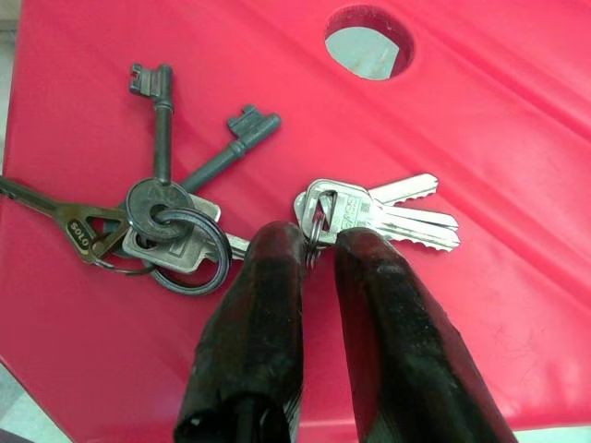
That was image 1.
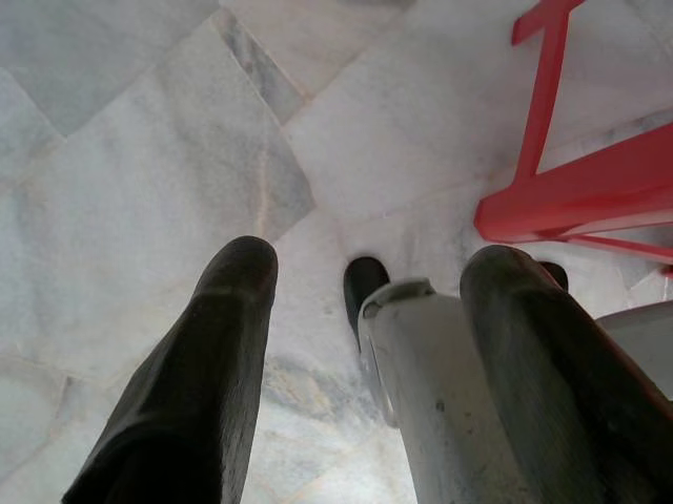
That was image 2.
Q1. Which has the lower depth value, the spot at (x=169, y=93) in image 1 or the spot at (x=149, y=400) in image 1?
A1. spot at (x=149, y=400) in image 1

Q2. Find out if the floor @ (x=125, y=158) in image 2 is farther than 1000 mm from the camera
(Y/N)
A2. N

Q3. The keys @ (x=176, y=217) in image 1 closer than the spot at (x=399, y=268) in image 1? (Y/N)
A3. N

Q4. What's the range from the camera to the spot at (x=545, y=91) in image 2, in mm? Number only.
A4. 515

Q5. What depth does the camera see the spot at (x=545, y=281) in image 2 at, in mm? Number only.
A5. 84

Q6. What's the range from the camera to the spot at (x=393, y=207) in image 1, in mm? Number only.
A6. 117

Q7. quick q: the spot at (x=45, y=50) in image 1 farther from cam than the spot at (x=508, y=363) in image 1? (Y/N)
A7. Y

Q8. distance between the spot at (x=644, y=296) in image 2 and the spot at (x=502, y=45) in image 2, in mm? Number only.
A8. 437

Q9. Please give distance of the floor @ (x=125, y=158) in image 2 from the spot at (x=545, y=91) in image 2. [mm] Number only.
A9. 602

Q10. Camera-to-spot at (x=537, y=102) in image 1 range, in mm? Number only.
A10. 131

